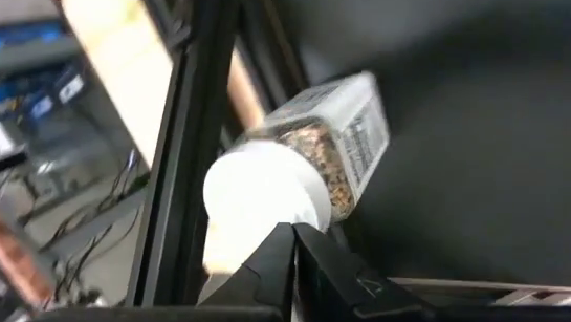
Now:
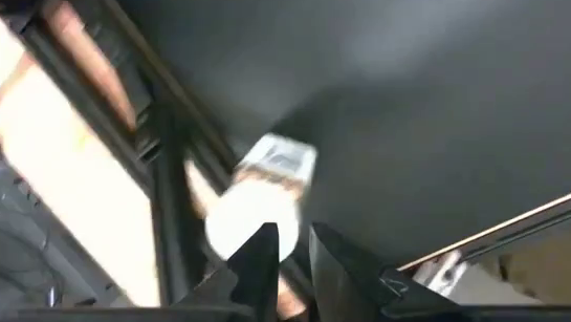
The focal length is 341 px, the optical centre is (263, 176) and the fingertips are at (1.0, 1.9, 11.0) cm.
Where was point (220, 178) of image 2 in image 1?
[275, 96]
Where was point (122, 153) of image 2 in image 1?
[168, 35]
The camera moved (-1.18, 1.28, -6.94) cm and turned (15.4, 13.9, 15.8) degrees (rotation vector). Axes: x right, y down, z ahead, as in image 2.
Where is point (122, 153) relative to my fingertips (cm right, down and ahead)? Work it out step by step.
In image 1: (168, 35)
Lens distortion: small
With the camera's turn undone = (168, 35) rotated by (-15.4, -13.9, -15.8) degrees = (55, 167)
Shift in x = 55 − 122 = -67 px
Pixels from centre = 55 − 263 = -208 px
Depth = (focal length × move right − pixels from centre × move ahead) / shift = (341 × (-1.18) − (-208) × (-6.94)) / (-67) = (-402.38 − 1443.52) / (-67) = -1845.9 / (-67) = 27.6 cm
Right of the camera = (x − centre x) × depth / focal length = (122 − 263) × 27.6 / 341 = -11.4 cm
Down from the camera = (y − centre y) × depth / focal length = (153 − 176) × 27.6 / 341 = -1.9 cm
Offset = (right, down, depth) − fingertips = (-11.4, -1.9, 27.6) − (1.0, 1.9, 11.0) = (-12.4, -3.8, 16.6) cm
Would closing now pinch that exact spot? no
